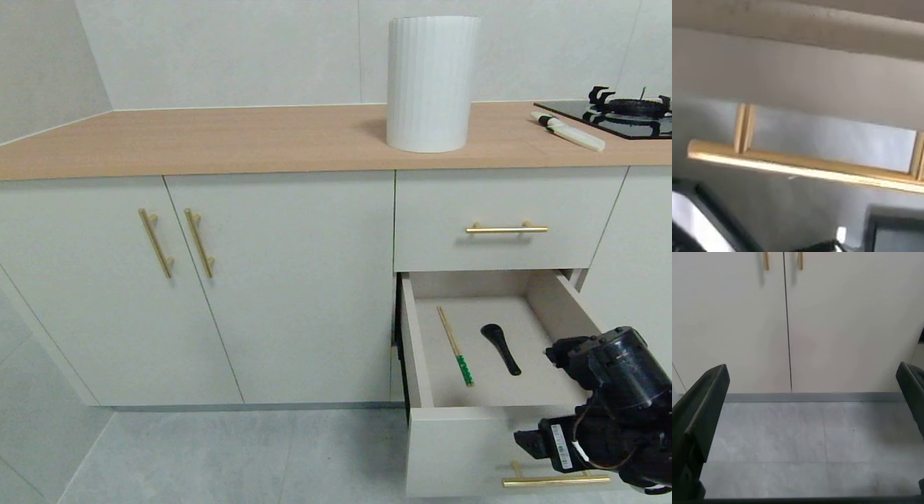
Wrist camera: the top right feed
What's the depth to the spot at pixel <828, 138>? Reply in plain English. The camera is 677 mm from the spot at pixel <828, 138>.
What's the depth to the spot at pixel <811, 241>? Reply in plain English. The camera is 695 mm from the spot at pixel <811, 241>.
What's the depth to the spot at pixel <677, 139>? Reply in plain English. The camera is 669 mm from the spot at pixel <677, 139>.
What's the depth to the spot at pixel <736, 246>? Reply in plain English. The camera is 428 mm from the spot at pixel <736, 246>.
What's the depth to the spot at pixel <791, 136>? Reply in plain English. The camera is 673 mm from the spot at pixel <791, 136>.
What's the depth to the spot at pixel <895, 154>? Reply in plain English. The camera is 686 mm from the spot at pixel <895, 154>.
